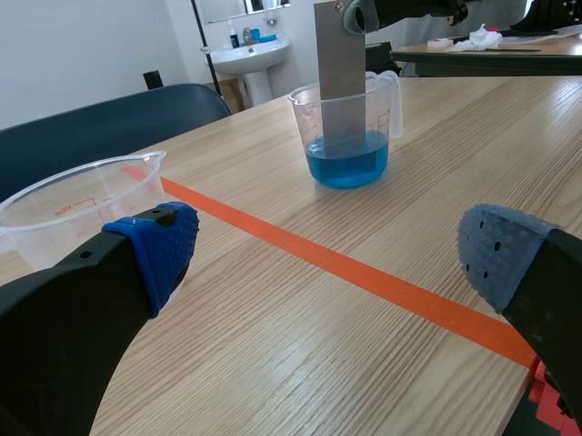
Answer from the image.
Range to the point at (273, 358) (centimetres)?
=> Its depth is about 18.4 centimetres.
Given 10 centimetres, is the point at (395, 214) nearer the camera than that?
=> No.
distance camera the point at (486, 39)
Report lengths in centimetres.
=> I'd say 105.2 centimetres.
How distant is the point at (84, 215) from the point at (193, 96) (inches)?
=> About 23.7 inches.
